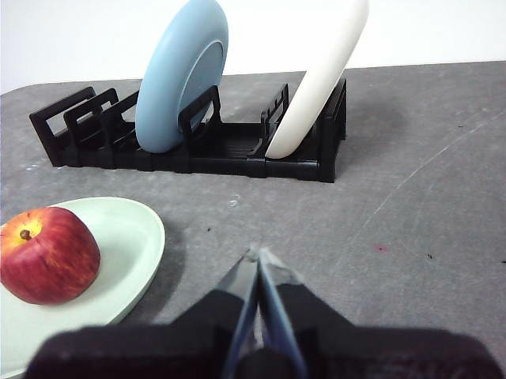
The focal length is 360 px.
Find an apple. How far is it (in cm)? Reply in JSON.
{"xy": [50, 262], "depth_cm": 25.4}
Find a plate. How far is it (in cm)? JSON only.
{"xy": [127, 229], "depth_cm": 35.8}
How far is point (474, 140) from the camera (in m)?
0.43
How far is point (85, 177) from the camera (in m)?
0.48
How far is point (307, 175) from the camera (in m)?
0.40
